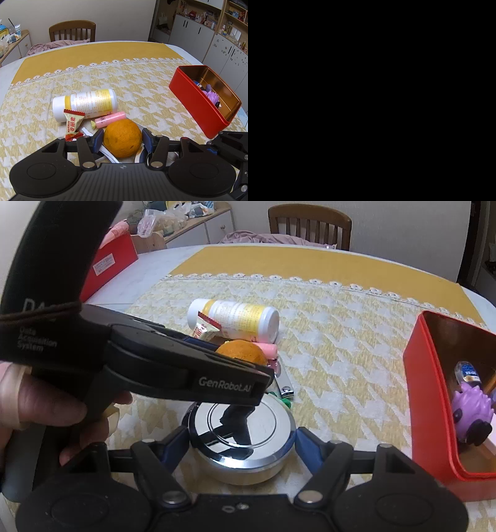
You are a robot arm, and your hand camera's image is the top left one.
What's the range from the camera to the purple toy at (211, 96) in centimeters? Use a full sentence.
By my estimate, the purple toy at (211, 96) is 21.5 cm from the camera.

Measure the straight-line distance from the candy packet at (72, 122) to the purple toy at (211, 96). (Unit: centimeters) Use a full sentence.
A string stretched from the candy packet at (72, 122) to the purple toy at (211, 96) would measure 29.3 cm.

Give an estimate of the distance between the orange at (122, 139) and the wooden chair at (72, 31). (Unit: centimeters) Use a full sentence.
The estimated distance from the wooden chair at (72, 31) to the orange at (122, 139) is 107.5 cm.

